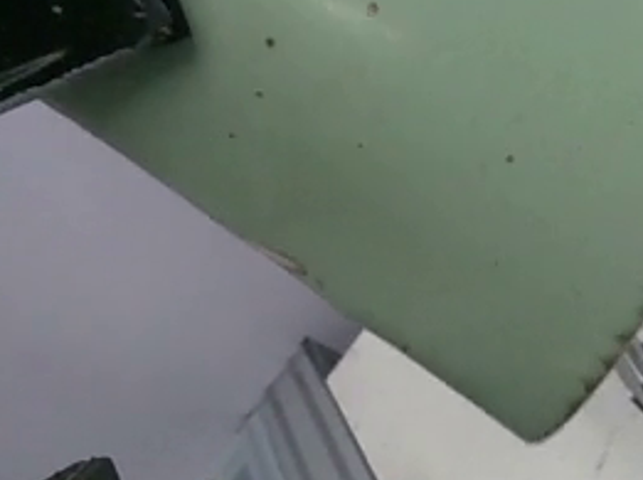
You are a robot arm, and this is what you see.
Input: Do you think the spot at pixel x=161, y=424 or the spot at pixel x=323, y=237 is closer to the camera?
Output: the spot at pixel x=323, y=237
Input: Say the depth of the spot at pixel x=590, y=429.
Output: 473 mm
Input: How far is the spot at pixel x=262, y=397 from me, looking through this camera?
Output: 764 mm
